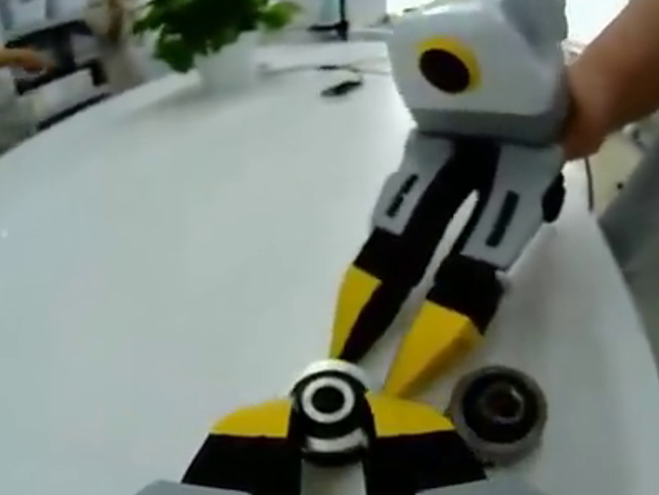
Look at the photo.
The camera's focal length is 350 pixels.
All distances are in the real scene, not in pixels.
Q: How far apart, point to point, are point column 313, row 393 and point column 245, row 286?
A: ~9.8 centimeters
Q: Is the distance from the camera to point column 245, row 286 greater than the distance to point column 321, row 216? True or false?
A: false
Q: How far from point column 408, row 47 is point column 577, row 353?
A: ~17.1 centimeters
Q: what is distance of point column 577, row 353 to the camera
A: ~14.7 centimeters
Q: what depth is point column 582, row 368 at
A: ~13.9 centimeters
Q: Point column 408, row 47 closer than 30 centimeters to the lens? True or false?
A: true
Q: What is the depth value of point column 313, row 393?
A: ~12.7 centimeters
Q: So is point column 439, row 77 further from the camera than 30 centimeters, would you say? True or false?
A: false
